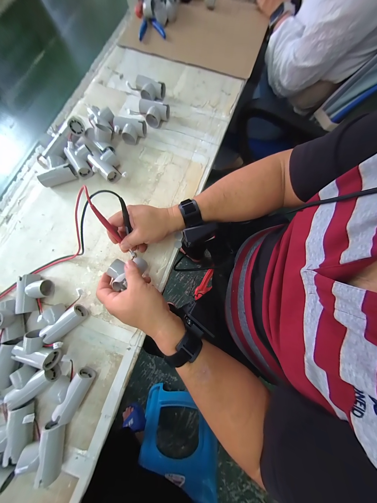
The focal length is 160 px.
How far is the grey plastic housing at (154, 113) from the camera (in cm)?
41.1
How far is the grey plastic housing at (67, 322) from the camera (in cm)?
31.1
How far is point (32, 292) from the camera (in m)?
0.305
